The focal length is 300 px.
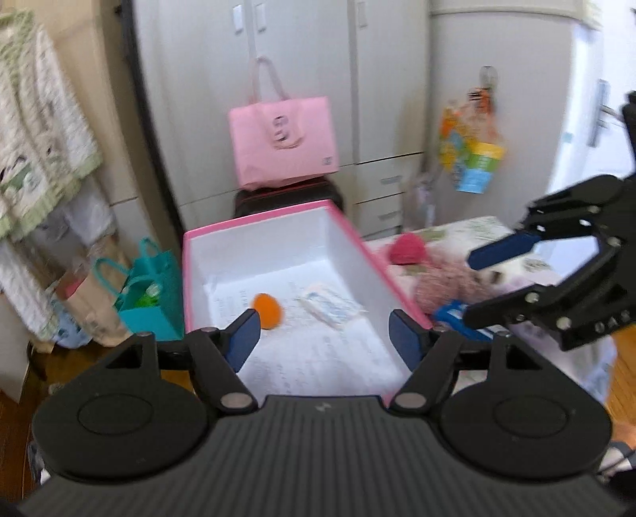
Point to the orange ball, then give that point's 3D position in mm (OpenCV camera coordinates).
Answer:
(268, 304), at (-65, 73, 360)

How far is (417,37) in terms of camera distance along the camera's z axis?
91.9cm

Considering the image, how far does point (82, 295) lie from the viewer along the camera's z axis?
0.73 meters

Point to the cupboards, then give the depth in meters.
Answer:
(301, 80), 0.893 meters

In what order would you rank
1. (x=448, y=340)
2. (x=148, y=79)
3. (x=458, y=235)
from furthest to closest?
(x=148, y=79)
(x=458, y=235)
(x=448, y=340)

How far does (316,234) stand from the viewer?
0.45 m

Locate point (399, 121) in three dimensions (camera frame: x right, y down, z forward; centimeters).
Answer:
(32.3, -51.1, 112.2)

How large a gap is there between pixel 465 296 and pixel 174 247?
1238mm

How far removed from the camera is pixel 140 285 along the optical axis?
91.3cm

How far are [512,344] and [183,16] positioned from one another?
3.364 ft

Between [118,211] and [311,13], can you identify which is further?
[118,211]

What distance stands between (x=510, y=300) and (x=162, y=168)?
1.10 metres

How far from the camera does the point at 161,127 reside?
0.81 m

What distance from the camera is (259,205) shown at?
2.989 ft

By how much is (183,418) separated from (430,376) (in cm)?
6.1

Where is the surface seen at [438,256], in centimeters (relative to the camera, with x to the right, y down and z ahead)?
(18.8, 1.8, 45.0)

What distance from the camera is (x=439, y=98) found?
3.440ft

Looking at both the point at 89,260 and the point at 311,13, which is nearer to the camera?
the point at 311,13

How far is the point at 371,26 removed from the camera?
84.5cm

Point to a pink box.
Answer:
(355,240)
